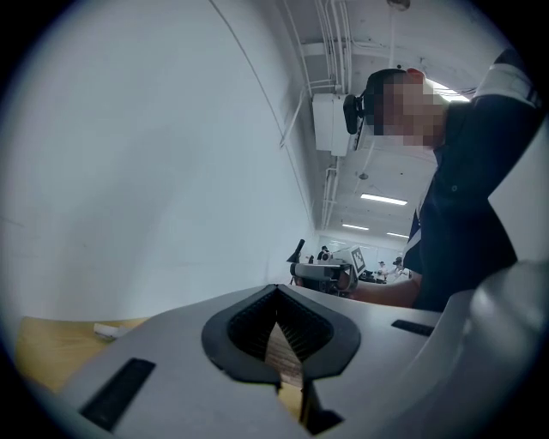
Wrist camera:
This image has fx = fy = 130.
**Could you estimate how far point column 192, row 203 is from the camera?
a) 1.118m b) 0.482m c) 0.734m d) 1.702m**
b

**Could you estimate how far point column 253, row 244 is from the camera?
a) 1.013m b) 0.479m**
a

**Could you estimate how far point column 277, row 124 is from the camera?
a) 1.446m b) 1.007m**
b

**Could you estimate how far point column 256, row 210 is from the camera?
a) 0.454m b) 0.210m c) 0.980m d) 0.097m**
c

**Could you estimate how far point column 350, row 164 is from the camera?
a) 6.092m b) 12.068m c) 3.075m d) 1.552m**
c

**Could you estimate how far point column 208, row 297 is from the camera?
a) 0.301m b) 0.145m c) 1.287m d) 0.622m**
d

